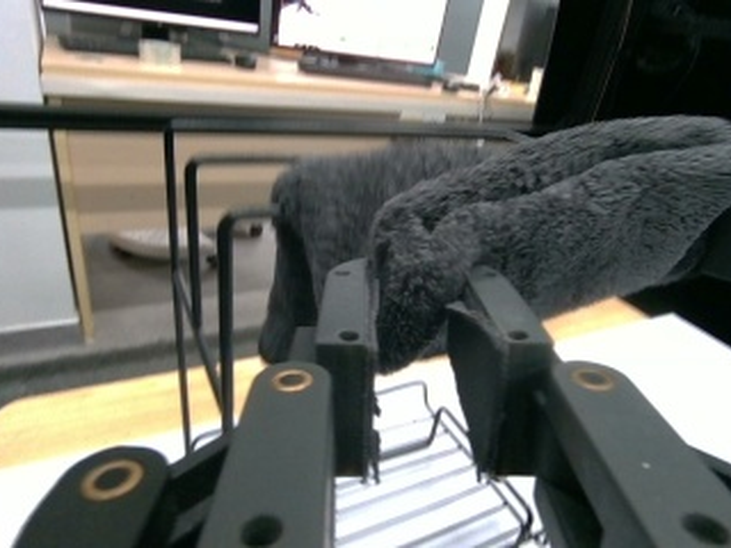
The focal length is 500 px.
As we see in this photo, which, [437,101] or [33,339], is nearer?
[33,339]

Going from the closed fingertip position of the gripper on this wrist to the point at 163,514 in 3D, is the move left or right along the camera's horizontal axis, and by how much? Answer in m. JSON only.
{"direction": "left", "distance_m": 0.031}

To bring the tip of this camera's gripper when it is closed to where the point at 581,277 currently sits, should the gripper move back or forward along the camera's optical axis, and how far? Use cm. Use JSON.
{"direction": "forward", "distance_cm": 2.8}

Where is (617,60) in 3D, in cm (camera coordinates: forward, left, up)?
(135.7, -69.0, 58.5)

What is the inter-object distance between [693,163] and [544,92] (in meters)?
1.428

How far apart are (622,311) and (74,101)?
3.885ft

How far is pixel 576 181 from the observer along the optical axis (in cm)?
14.3

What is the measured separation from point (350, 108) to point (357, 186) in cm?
134.9

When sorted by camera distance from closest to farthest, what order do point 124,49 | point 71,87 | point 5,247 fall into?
point 71,87 → point 5,247 → point 124,49

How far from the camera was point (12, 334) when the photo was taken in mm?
1274

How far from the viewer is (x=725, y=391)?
0.563m

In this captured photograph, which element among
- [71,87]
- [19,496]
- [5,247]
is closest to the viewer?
[19,496]

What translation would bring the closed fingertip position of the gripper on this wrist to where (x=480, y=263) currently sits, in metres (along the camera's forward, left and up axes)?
(0.015, -0.022, 0.010)

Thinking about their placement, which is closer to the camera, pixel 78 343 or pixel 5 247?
pixel 5 247

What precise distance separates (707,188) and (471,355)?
0.106 m

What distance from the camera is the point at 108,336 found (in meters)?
1.423

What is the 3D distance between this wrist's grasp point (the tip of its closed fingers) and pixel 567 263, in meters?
0.055

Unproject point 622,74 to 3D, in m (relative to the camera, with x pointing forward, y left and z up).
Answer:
(1.399, -0.725, 0.564)

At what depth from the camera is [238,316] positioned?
5.307 feet

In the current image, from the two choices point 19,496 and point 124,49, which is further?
point 124,49

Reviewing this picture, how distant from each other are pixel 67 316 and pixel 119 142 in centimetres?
49.7

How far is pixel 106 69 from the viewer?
1.118 meters

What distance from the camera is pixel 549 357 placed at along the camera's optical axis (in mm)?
75

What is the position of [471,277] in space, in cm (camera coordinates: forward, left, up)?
(10.1, -2.1, -0.1)

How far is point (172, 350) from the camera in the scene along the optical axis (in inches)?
56.19

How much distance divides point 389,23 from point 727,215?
1772 mm

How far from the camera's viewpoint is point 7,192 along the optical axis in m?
1.128
